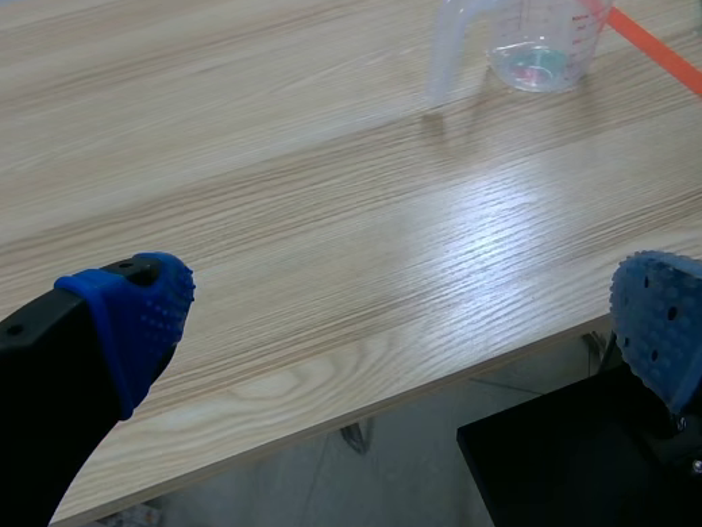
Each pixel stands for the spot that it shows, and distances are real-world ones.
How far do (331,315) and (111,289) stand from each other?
0.222 metres

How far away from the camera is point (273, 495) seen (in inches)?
36.43

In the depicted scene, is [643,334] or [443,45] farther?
[443,45]

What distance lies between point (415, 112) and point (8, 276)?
12.10 inches

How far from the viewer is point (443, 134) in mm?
383

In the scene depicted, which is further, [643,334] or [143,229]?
[143,229]

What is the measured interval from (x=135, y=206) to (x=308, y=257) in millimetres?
140

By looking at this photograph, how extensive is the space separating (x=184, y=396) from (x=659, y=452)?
388 millimetres

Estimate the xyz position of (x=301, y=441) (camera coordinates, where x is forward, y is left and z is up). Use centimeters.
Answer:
(27.8, 2.6, -9.3)

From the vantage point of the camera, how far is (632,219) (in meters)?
0.319

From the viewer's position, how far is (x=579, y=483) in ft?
1.457

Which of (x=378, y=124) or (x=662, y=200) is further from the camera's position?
(x=378, y=124)

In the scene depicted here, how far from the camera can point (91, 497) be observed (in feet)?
0.875

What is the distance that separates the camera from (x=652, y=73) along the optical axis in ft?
1.290

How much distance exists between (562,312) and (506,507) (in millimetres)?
240

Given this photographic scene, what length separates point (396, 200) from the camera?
0.353 meters

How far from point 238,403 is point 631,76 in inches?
14.39

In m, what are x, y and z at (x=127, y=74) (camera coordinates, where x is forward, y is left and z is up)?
(0.477, 0.202, 0.171)

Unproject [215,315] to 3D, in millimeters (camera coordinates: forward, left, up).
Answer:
(319, 81, -31)

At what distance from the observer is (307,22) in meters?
0.492

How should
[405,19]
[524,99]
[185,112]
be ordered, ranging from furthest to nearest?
1. [405,19]
2. [185,112]
3. [524,99]

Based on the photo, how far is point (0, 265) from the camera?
0.363m

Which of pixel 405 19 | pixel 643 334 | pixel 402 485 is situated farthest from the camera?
pixel 402 485
